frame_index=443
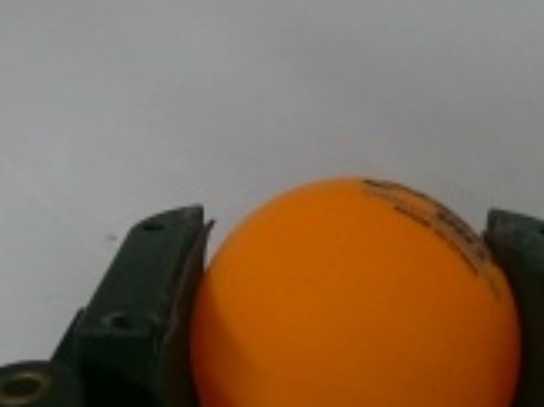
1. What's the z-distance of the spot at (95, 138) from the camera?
14.9 cm.
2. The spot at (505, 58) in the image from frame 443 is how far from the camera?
14.8 cm.
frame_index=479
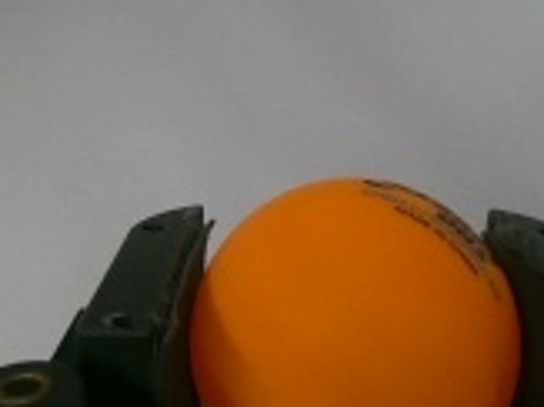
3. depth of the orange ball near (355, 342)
6.5 cm.
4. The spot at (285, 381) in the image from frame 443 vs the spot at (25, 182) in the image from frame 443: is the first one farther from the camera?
No.
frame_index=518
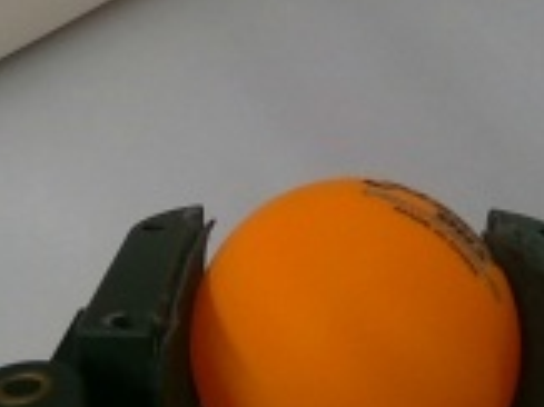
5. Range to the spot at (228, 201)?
15.7 cm.
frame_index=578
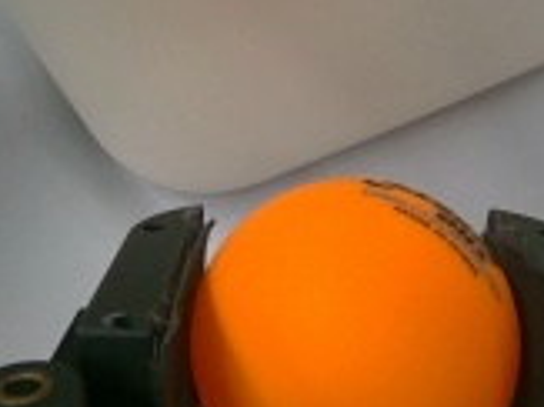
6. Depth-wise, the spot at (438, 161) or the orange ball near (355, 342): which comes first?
The orange ball near (355, 342).
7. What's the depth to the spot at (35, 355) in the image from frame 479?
14.0 cm.
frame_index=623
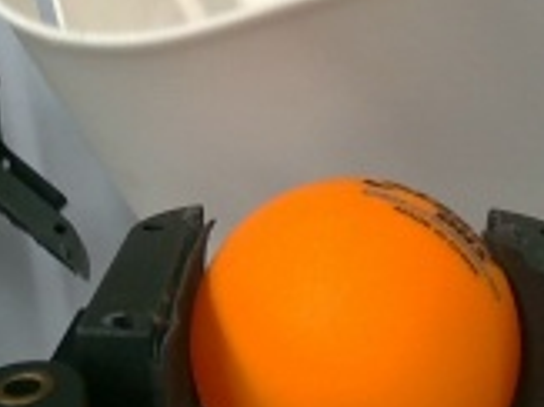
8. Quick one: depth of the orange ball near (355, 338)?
6.6 cm.
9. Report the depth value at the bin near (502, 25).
12.8 cm.
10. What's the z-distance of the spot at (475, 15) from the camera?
12.3 cm.
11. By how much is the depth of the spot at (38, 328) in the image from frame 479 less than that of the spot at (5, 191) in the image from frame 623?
4.5 cm.
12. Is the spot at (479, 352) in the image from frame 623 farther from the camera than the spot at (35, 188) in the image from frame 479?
No.
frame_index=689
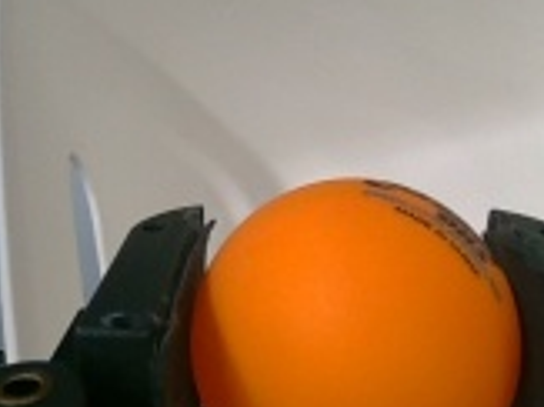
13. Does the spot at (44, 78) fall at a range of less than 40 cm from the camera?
Yes.
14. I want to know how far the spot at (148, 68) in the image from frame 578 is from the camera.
13.7 cm.
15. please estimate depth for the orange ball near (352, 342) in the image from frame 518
6.6 cm.
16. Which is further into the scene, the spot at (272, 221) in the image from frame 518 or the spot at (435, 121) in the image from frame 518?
The spot at (435, 121) in the image from frame 518.
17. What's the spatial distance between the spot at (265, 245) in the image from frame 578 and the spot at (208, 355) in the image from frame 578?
1.2 cm.
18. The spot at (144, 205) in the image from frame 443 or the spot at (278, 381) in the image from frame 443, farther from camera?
The spot at (144, 205) in the image from frame 443.
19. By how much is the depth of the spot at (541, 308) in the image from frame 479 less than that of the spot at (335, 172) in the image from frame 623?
8.9 cm.
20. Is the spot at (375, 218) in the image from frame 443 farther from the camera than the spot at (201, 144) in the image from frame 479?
No.
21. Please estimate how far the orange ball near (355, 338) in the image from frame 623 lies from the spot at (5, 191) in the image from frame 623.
14.6 cm.
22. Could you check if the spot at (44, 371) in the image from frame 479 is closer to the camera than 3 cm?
No.
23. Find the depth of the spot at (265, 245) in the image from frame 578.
7.2 cm.
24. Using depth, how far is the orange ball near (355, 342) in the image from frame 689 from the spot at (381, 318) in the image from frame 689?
0.3 cm.
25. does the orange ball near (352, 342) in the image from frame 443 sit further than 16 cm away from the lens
No.
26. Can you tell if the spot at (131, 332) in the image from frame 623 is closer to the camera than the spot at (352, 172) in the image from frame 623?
Yes.
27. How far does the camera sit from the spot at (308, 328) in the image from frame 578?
6.6 cm.
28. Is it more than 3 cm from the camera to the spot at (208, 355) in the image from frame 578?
Yes.
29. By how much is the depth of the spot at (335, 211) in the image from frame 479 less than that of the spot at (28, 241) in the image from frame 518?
8.8 cm.
